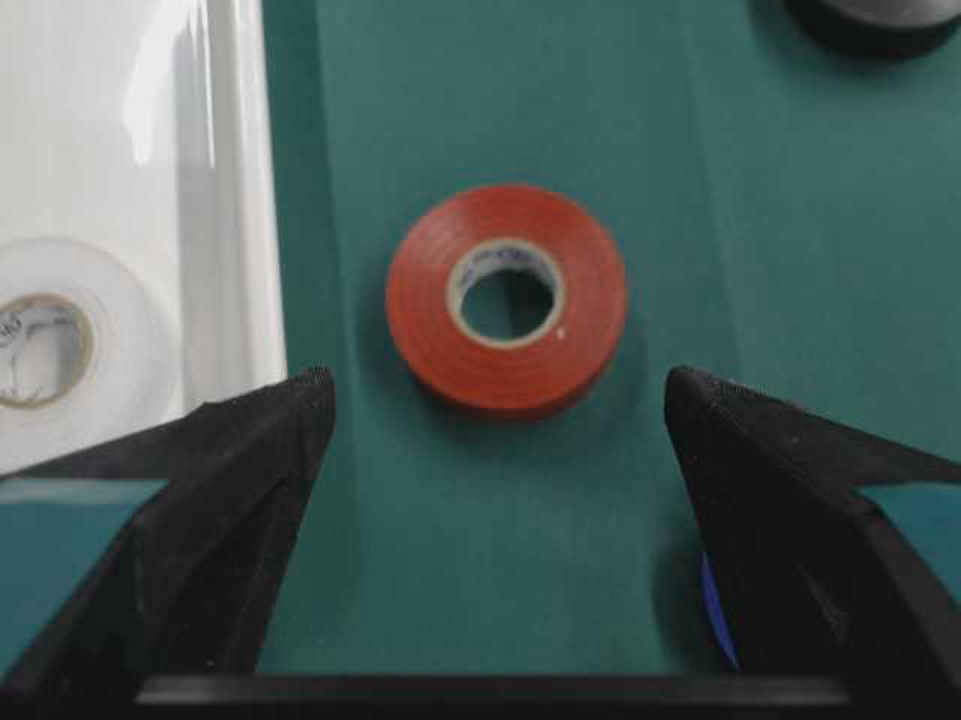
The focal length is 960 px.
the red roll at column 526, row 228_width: 2.9 inches
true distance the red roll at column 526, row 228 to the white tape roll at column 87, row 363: 5.5 inches
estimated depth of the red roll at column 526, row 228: 11.8 inches
